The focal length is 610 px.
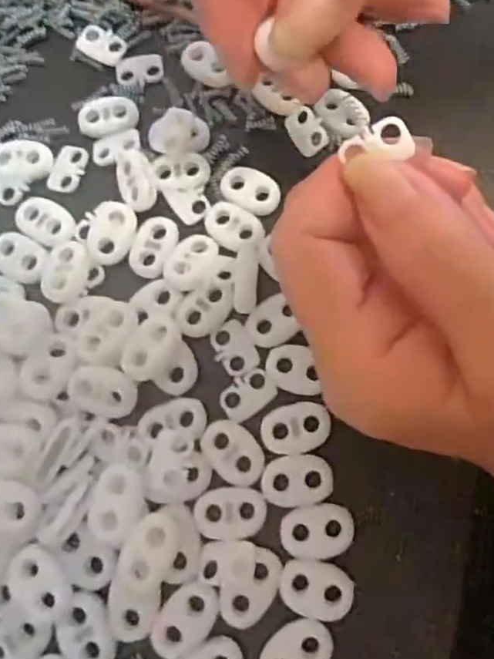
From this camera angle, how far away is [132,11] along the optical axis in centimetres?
24.0

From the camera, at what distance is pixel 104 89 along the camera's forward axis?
23.6 cm

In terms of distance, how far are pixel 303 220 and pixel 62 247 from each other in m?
0.110

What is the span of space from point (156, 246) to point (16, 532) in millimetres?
97

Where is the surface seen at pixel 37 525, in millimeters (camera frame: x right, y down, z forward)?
(-62, 57, 204)

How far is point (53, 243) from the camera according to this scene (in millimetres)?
226

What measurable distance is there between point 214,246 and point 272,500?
86 mm

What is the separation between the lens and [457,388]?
138mm

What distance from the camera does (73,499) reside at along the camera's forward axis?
0.206 metres

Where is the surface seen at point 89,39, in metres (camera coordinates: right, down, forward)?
(-0.062, -0.116, 0.237)

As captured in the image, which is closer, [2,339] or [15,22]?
[2,339]

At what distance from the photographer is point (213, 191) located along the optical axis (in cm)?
22.5

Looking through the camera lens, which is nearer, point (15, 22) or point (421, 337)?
point (421, 337)

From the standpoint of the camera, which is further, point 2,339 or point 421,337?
point 2,339

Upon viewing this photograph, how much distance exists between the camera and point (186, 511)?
0.206 m

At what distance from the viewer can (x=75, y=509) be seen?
20.5cm

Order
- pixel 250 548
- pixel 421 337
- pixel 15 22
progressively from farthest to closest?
pixel 15 22 → pixel 250 548 → pixel 421 337

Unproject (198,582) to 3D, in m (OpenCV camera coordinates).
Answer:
(-0.013, 0.074, 0.202)

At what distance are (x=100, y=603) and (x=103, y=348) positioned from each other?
0.076 metres

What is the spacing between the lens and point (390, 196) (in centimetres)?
13.8

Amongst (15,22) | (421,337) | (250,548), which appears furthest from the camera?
(15,22)

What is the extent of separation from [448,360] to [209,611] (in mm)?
114
